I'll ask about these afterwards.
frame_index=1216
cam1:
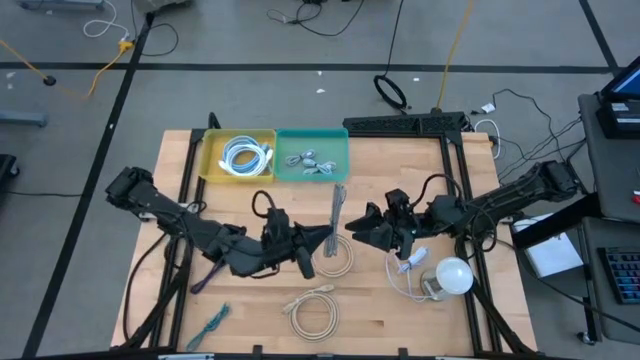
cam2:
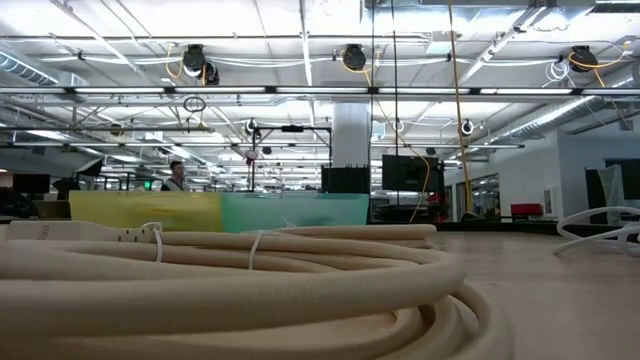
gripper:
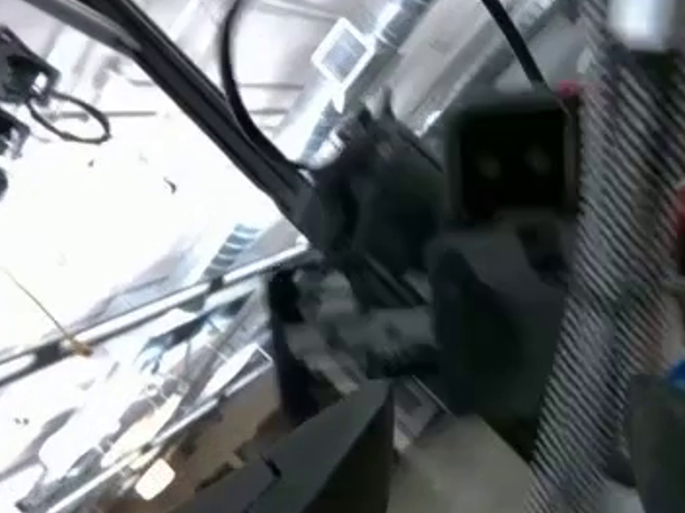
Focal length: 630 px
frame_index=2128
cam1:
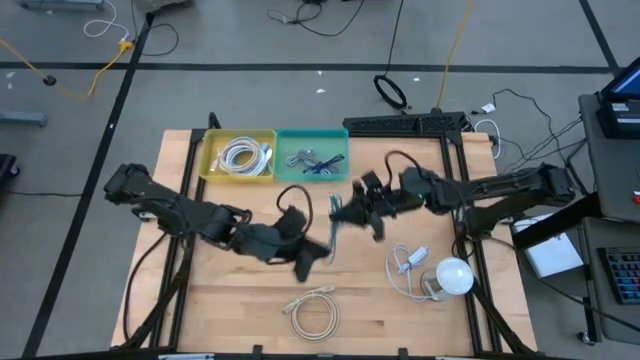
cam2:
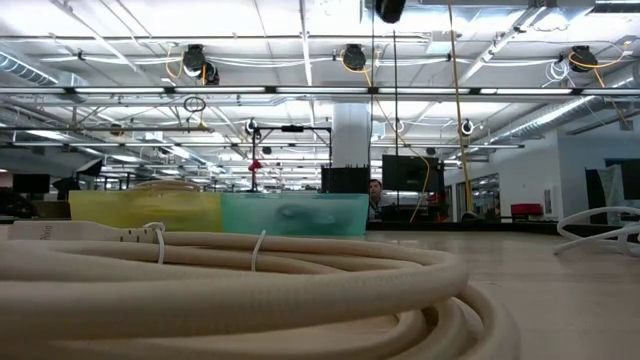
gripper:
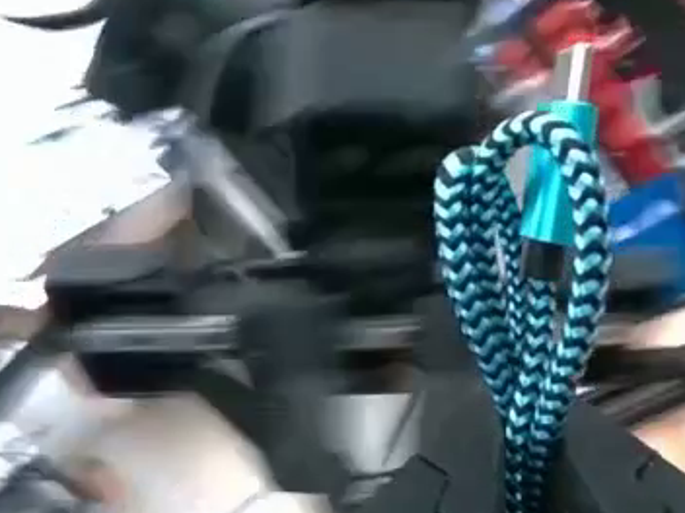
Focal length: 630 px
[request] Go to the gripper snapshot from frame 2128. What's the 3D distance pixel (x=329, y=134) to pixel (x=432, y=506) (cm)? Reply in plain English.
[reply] Roughly 14 centimeters.
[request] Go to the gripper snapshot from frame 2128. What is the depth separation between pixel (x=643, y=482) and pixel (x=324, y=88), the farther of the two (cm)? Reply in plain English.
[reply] Looks like 12 centimeters.
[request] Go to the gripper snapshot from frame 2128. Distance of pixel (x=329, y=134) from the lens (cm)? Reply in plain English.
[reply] Close to 19 centimeters.
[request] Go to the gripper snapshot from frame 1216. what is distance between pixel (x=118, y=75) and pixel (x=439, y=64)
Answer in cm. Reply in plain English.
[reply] I get 252 centimeters.
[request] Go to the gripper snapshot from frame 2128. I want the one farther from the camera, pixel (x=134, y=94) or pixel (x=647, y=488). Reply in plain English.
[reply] Pixel (x=134, y=94), by depth.
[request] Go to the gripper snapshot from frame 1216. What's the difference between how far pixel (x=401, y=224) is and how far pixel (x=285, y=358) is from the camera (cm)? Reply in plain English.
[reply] by 7 centimeters
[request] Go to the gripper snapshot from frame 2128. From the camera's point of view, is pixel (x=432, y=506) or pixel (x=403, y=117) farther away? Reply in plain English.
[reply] Pixel (x=403, y=117), it's more distant.
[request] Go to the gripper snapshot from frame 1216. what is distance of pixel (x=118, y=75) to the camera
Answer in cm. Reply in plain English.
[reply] Estimated at 301 centimeters.
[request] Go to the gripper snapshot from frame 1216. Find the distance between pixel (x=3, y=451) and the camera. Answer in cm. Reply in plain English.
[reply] Close to 397 centimeters.
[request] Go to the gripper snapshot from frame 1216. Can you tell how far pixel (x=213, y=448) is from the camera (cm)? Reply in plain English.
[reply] Around 459 centimeters.
